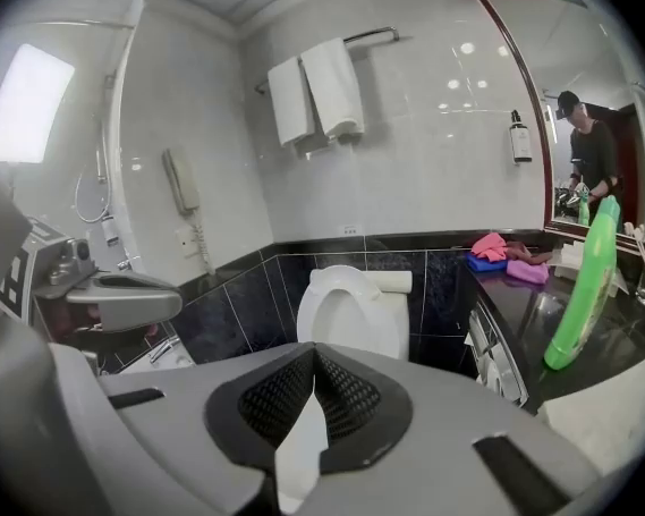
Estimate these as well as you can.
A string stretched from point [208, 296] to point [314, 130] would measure 73.3 centimetres.
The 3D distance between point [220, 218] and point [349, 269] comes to 50.3 centimetres.
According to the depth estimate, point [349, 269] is 49.7 centimetres from the camera.
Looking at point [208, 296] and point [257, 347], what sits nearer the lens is point [208, 296].
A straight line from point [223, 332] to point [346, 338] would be 45.9 centimetres long.
